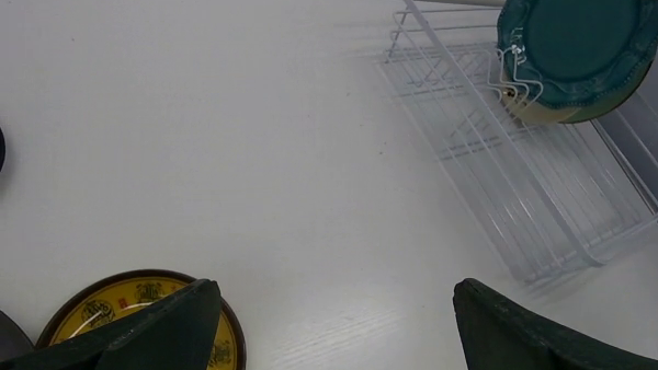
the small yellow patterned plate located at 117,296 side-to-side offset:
left: 18.2 centimetres
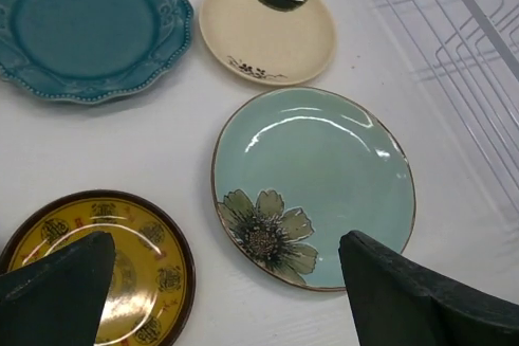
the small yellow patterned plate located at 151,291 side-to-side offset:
left: 6.7 centimetres
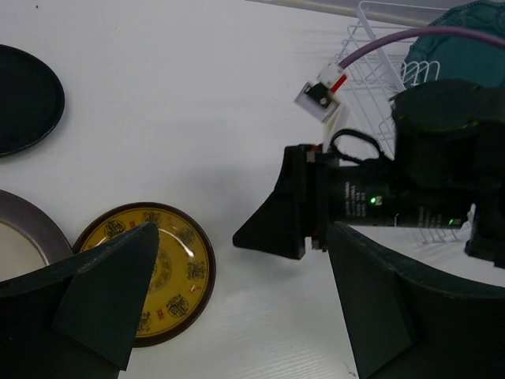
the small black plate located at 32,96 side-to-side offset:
left: 24.8 centimetres
